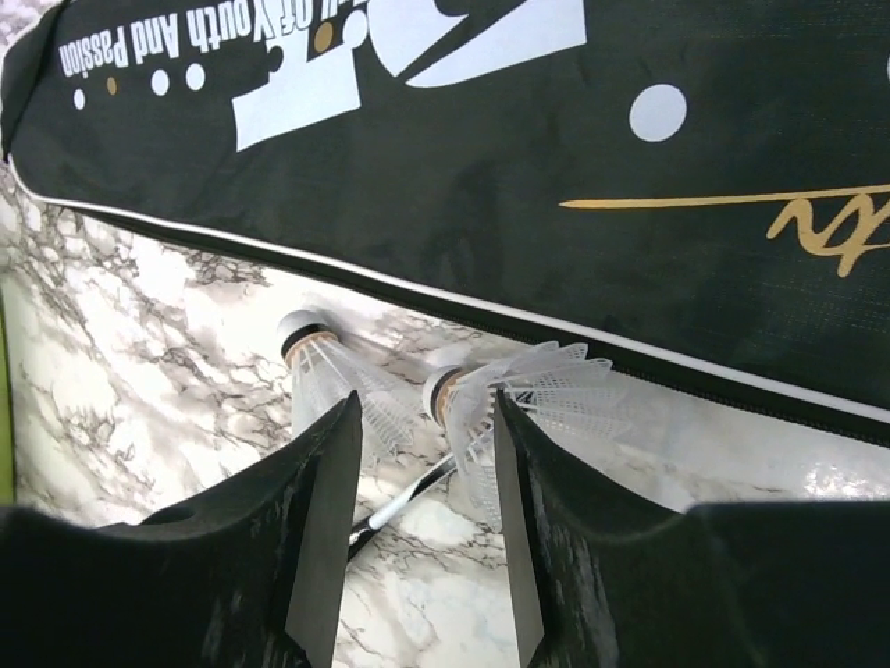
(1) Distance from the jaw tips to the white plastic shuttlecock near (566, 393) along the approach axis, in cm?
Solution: around 1.9 centimeters
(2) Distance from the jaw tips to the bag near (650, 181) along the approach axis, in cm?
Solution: around 5.9 centimeters
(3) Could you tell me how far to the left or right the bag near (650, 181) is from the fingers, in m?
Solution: right: 0.067 meters
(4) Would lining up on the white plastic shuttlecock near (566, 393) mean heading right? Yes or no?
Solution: yes
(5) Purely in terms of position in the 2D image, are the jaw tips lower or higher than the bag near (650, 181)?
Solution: lower
